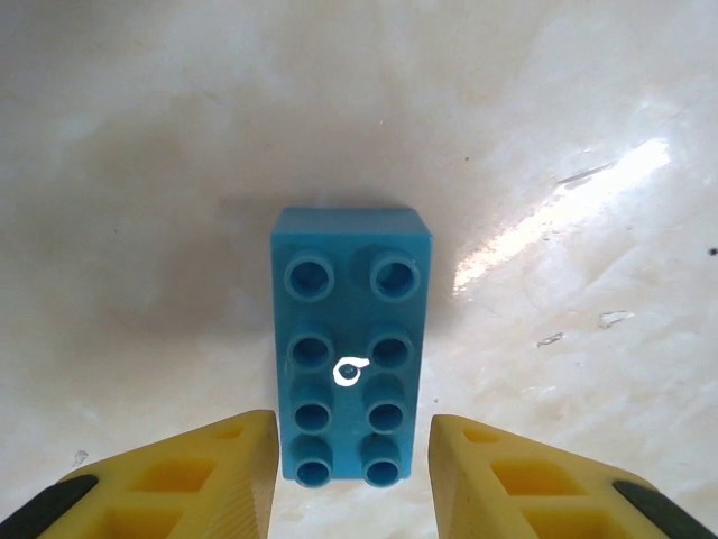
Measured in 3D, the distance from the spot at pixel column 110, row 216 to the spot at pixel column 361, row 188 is 5.8 cm.
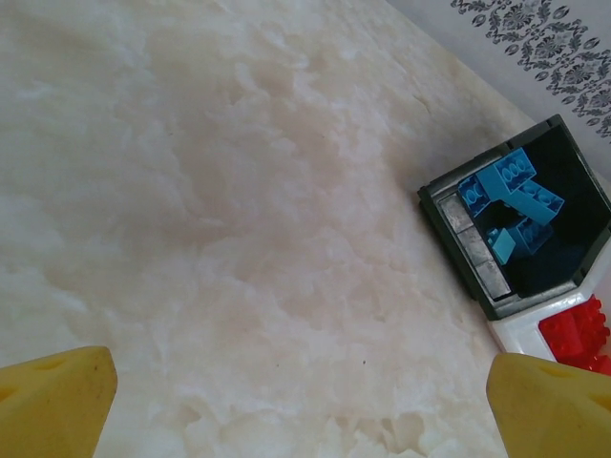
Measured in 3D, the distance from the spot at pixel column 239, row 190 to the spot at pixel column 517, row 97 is 44.4 cm.
